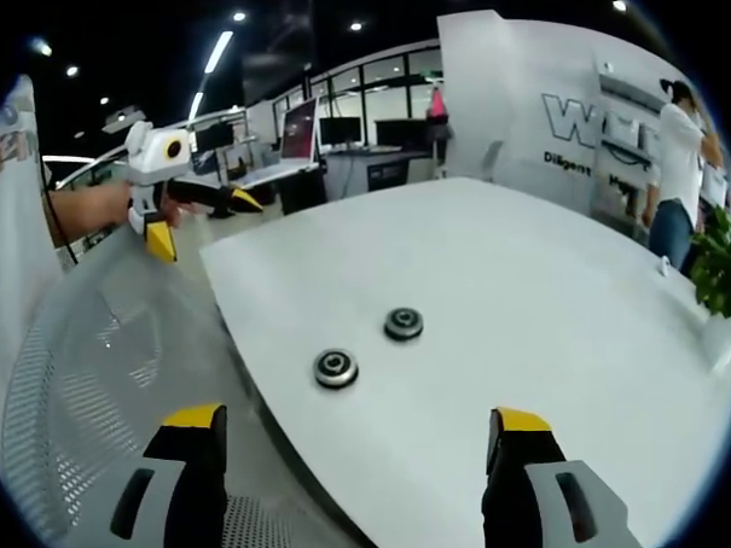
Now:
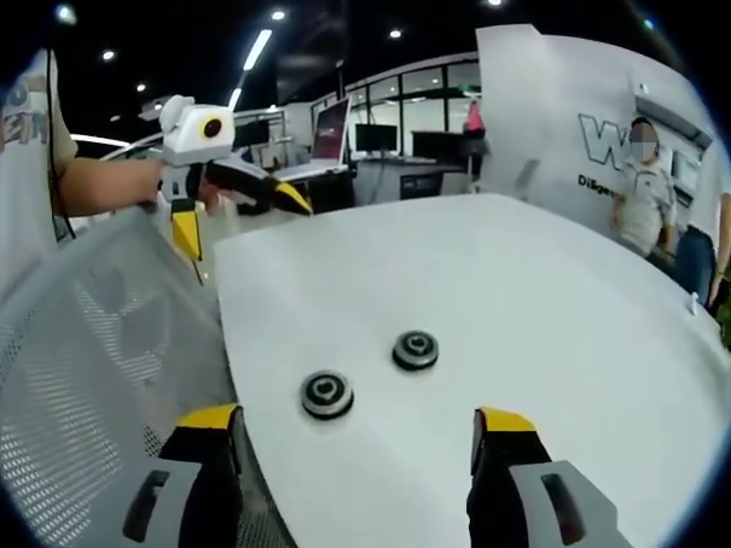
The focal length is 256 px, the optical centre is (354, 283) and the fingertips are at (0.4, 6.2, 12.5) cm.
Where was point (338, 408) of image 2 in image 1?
[347, 378]
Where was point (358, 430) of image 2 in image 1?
[365, 394]
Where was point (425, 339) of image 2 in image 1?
[411, 314]
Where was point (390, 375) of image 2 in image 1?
[384, 346]
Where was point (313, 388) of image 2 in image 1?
[324, 363]
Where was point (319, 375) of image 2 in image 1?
[328, 353]
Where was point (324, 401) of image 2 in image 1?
[334, 373]
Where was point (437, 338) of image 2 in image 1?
[421, 312]
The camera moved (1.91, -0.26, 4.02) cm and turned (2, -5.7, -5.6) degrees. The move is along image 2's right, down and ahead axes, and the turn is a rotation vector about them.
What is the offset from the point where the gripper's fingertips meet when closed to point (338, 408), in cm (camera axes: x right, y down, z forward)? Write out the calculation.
In image 1: (347, 378)
Lens distortion: small
Without the rotation = (347, 378) rotated by (-2, 5.7, 5.6) degrees = (363, 388)
Parallax in x = 363 - 338 = 25 px
Pixels from centre = 363 - 354 = 9 px
Depth = (focal length * move right - pixels from centre * move ahead) / parallax = (256 * 1.91 - 9 * 4.02) / 25 = (488.96 - 36.18) / 25 = 452.78 / 25 = 18.1 cm
Right of the camera ≈ -1.3 cm
Down from the camera ≈ 9.6 cm
From the fingertips = (right, down, depth) - fingertips = (-1.3, 9.6, 18.1) - (0.4, 6.2, 12.5) = (-1.7, 3.4, 5.6) cm
Would closing now pinch that exact spot? no
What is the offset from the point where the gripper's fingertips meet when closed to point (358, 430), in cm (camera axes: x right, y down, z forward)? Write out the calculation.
In image 1: (365, 394)
Lens distortion: too large to triangulate
Estimated depth ≈ 17.7 cm
Right of the camera ≈ 0.3 cm
Down from the camera ≈ 11.4 cm
From the fingertips = (right, down, depth) - fingertips = (0.3, 11.4, 17.7) - (0.4, 6.2, 12.5) = (-0.1, 5.2, 5.2) cm
Would closing now pinch that exact spot? no
